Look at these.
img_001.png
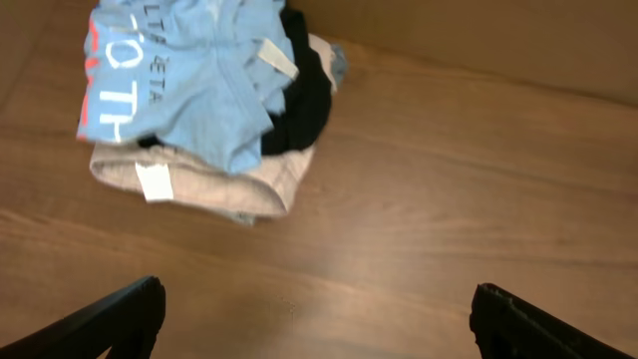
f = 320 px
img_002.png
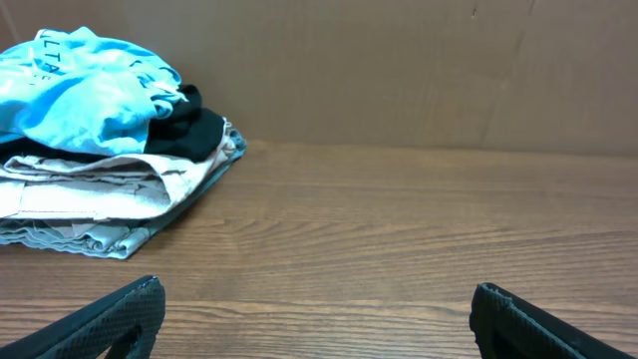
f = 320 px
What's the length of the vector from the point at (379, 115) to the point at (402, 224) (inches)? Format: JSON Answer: {"answer_in": 10.1}
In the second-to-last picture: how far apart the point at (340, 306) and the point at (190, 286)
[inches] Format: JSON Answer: {"answer_in": 7.7}
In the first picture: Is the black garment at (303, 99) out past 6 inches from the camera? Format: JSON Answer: {"answer": true}
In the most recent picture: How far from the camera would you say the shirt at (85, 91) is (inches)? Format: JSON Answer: {"answer_in": 12.6}
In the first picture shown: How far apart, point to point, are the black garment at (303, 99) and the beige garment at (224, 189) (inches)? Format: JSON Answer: {"answer_in": 5.7}
